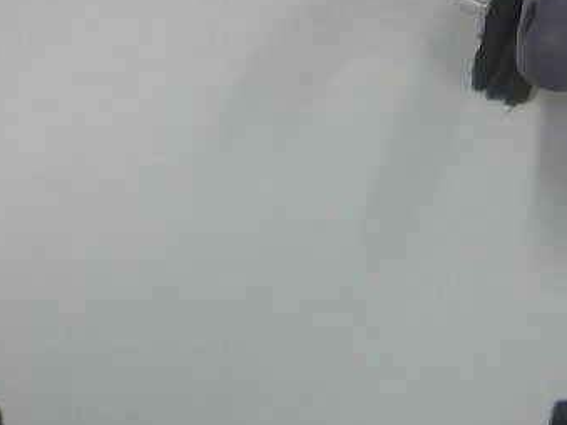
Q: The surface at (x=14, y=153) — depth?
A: About 44.6 centimeters from the camera.
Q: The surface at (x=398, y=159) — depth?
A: About 45.7 centimeters from the camera.
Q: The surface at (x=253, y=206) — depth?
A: About 43.1 centimeters from the camera.
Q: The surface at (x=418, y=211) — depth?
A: About 43.5 centimeters from the camera.
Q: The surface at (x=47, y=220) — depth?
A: About 41.9 centimeters from the camera.
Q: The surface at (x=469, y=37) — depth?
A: About 52.5 centimeters from the camera.
